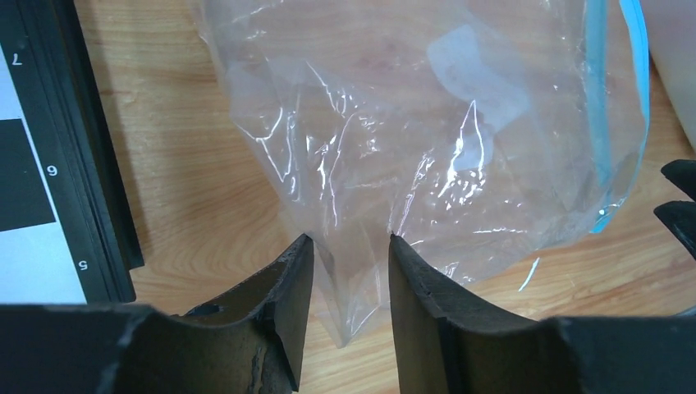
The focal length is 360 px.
The point at (421,180) is at a depth of 230 mm.
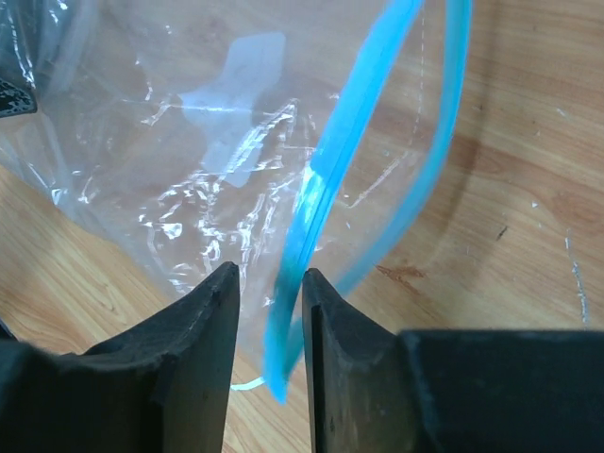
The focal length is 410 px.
The point at (27,27) is at a depth of 299 mm.
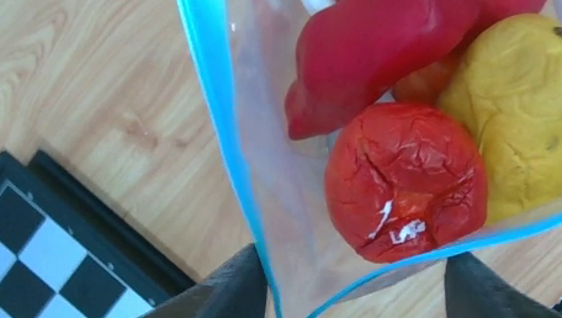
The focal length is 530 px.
The point at (354,231) is at a depth of 182 mm.
